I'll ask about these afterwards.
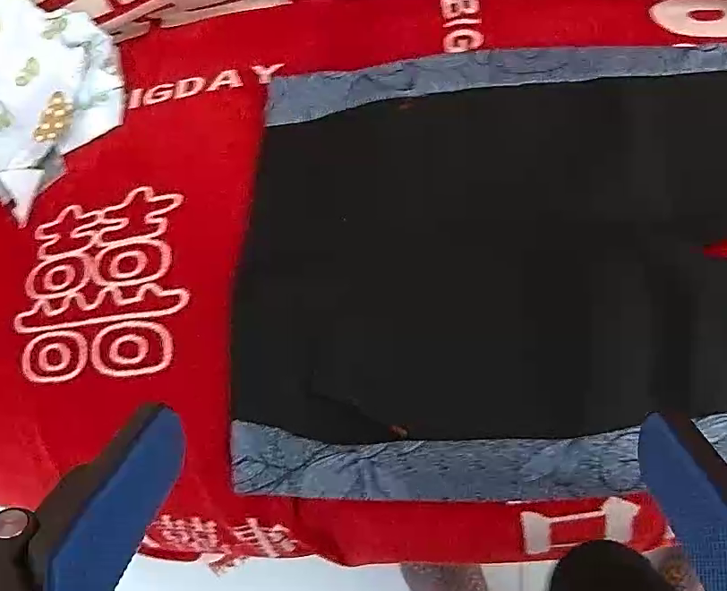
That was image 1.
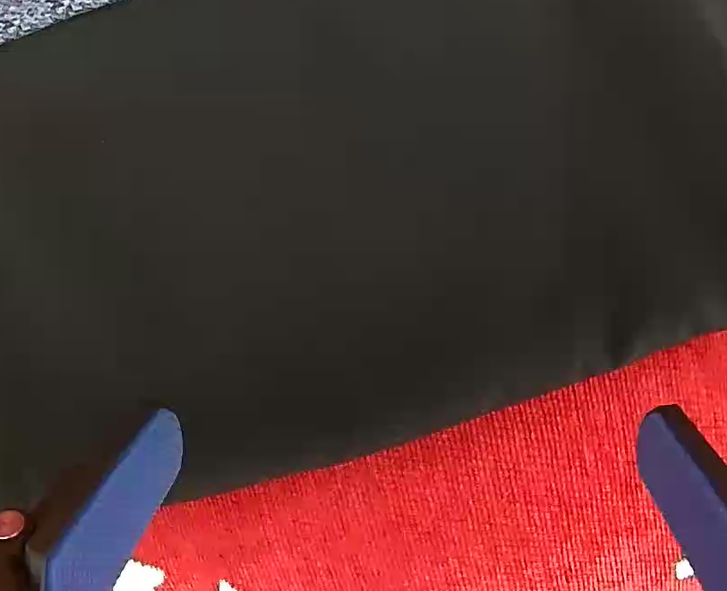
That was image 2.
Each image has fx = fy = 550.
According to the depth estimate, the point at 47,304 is 166mm from the camera.
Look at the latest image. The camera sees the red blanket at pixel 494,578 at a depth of 159mm.
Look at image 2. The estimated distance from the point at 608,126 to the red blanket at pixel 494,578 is 144mm.
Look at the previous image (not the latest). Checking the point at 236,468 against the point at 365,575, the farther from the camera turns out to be the point at 365,575.
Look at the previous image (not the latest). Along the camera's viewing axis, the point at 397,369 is 388mm out.
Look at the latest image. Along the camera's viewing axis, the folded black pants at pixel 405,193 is 151mm out.
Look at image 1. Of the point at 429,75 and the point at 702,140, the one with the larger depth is the point at 429,75.
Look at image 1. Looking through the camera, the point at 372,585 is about 829mm away.
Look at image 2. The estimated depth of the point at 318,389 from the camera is 152mm.
